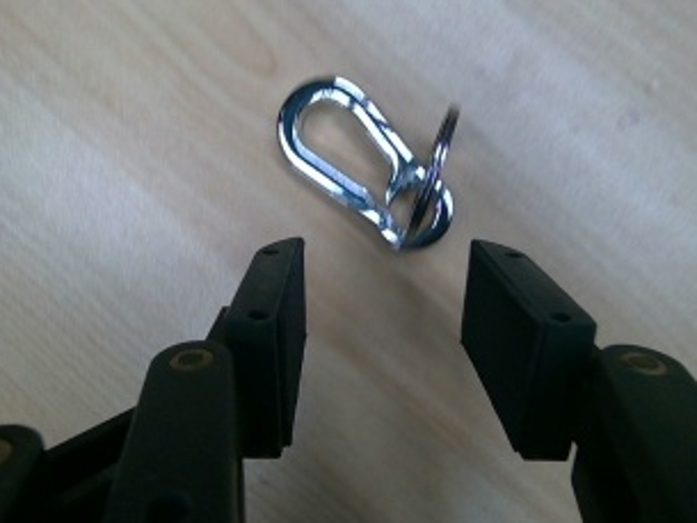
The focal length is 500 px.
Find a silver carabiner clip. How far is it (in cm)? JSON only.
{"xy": [417, 179], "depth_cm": 12.1}
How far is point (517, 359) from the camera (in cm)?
7.7
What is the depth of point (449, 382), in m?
0.124
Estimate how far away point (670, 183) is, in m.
0.119
